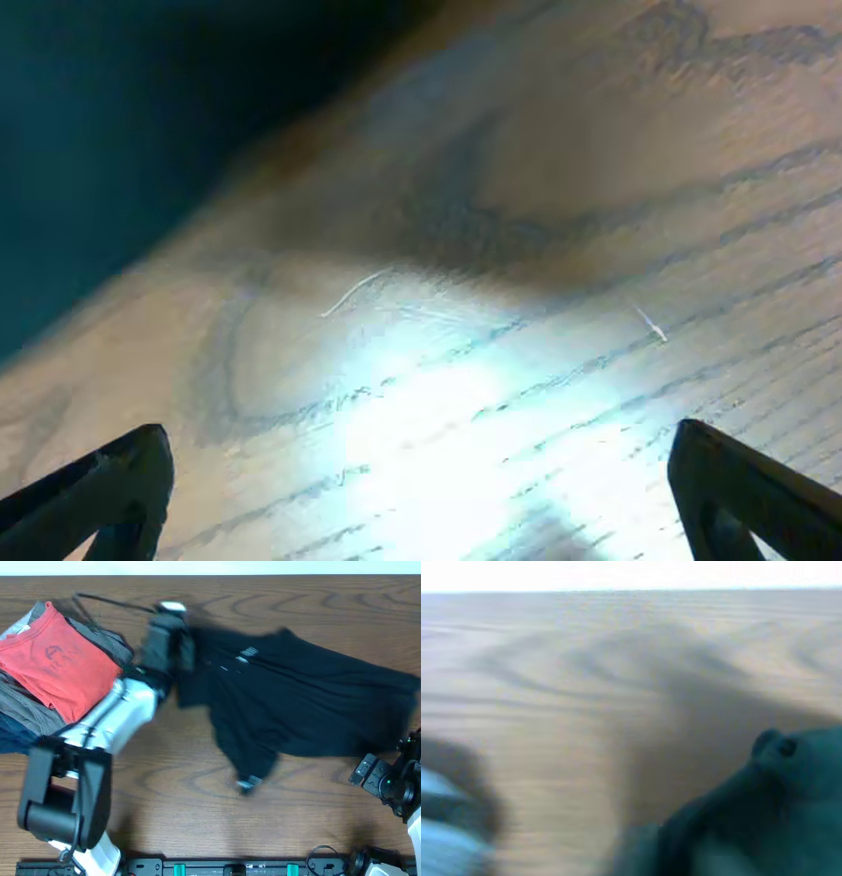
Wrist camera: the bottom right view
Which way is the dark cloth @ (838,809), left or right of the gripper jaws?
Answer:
right
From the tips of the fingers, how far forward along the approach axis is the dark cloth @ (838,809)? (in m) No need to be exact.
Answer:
0.10
